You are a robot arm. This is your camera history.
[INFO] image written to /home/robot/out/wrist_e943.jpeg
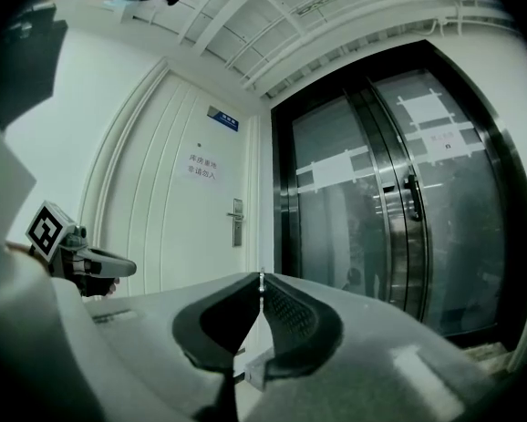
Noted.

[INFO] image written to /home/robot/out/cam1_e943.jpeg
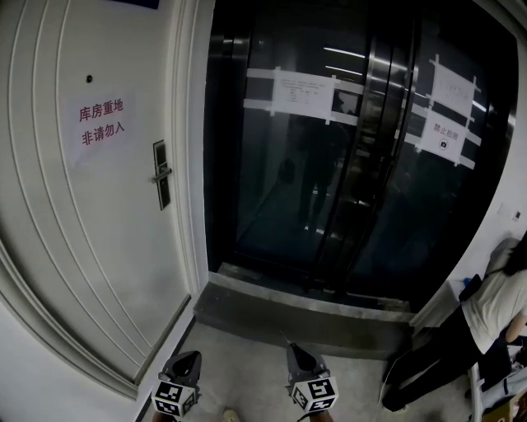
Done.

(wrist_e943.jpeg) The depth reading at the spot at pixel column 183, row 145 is 68.6 centimetres.
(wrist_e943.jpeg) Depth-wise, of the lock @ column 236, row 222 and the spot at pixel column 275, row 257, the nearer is the lock @ column 236, row 222.
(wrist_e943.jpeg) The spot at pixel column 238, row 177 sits 97.0 centimetres from the camera.
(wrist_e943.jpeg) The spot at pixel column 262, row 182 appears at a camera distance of 109.5 centimetres.
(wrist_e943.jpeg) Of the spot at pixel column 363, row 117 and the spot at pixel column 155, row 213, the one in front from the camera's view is the spot at pixel column 155, row 213.
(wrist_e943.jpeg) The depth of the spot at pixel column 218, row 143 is 86.4 centimetres.
